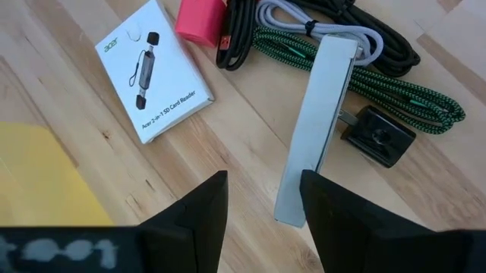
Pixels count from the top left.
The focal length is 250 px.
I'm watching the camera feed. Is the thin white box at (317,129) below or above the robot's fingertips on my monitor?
Above.
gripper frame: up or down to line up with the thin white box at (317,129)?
Up.
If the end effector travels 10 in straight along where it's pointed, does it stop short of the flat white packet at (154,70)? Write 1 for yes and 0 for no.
0
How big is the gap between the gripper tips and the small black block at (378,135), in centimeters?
11.1 cm.
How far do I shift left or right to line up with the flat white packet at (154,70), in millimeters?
Left 99 mm.
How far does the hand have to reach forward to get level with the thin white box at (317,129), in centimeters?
1.3 cm.
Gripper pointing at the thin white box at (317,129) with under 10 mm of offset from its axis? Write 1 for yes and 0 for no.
0
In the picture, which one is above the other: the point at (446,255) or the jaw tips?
The jaw tips.
